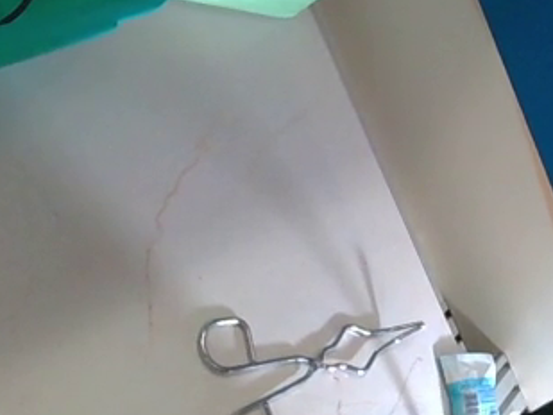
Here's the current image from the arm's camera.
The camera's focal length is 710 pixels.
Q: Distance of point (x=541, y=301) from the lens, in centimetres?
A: 71.5 cm
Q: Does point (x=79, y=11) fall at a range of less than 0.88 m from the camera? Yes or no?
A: Yes
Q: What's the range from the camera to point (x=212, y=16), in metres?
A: 0.600 m
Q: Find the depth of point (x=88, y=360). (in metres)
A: 0.436 m
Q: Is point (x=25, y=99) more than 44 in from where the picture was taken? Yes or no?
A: No
